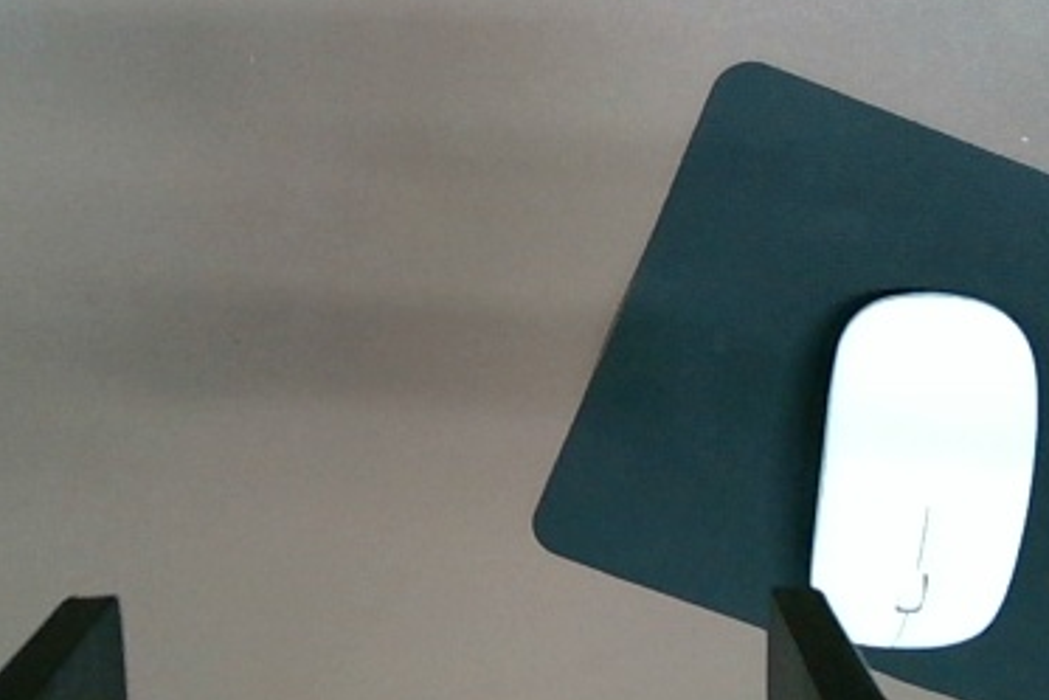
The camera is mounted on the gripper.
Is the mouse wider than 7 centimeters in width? Nope
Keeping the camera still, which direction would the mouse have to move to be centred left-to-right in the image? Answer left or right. Left
